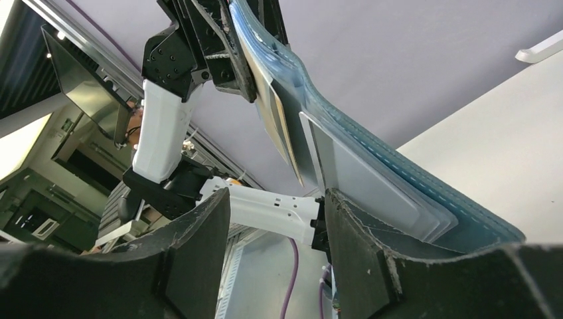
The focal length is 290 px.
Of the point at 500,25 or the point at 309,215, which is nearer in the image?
the point at 309,215

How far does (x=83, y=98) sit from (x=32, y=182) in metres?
4.858

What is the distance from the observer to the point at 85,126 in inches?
181.50

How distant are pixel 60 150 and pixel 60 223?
1.144m

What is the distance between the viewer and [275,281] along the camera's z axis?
67.0 centimetres

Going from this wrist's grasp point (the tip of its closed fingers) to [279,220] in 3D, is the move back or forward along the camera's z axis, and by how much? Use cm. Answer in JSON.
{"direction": "forward", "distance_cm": 29.6}

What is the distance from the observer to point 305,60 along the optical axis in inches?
24.81

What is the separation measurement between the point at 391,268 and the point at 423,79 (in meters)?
0.659

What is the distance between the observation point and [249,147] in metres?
0.773

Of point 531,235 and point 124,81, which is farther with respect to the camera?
point 124,81

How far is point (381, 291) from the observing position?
6.7 centimetres

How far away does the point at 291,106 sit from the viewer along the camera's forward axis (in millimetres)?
121

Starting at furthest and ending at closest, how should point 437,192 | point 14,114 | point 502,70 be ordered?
point 14,114 → point 502,70 → point 437,192

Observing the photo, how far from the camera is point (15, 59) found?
9.751 feet

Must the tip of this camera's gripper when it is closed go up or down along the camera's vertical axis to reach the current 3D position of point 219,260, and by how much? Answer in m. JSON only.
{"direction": "down", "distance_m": 0.026}

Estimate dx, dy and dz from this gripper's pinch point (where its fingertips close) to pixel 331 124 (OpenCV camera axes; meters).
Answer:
(0.022, -0.031, -0.036)

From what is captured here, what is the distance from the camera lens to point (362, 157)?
11.1 cm

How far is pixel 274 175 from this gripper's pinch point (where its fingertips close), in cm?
66.3

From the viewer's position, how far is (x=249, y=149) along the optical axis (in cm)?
77.4

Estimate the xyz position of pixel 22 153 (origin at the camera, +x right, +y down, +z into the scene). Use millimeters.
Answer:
(-3655, -95, 4032)

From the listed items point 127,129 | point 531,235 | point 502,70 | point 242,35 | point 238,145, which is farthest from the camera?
point 238,145

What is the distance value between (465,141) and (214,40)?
0.521 meters

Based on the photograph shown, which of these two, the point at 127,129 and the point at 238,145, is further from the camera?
the point at 238,145

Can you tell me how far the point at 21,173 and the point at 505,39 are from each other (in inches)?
222.89

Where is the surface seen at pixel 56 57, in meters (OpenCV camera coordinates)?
(-0.459, -0.211, 0.584)

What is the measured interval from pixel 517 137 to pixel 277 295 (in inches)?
21.33

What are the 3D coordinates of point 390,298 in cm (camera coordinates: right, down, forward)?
(2.4, 3.0, 6.2)
